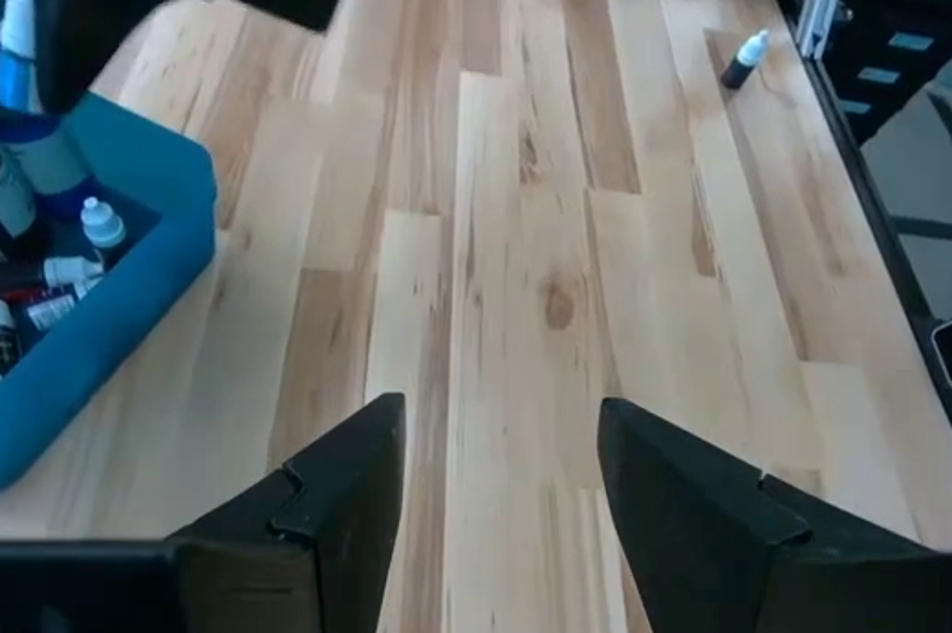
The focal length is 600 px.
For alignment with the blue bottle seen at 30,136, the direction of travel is left.
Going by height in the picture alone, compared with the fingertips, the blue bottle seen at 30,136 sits higher.
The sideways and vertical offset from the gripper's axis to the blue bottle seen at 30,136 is 22cm to the left and 4cm up.
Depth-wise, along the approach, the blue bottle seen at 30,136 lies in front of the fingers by 20cm.
